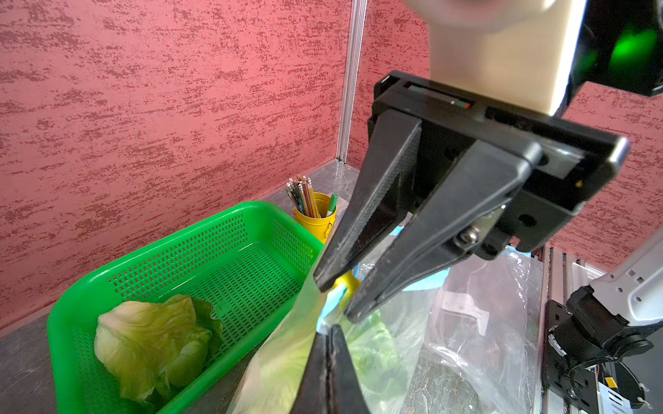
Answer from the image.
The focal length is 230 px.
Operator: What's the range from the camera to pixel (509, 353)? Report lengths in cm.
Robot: 43.0cm
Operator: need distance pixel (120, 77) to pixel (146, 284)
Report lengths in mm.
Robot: 333mm
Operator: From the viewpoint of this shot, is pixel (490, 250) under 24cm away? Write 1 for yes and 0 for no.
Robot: 1
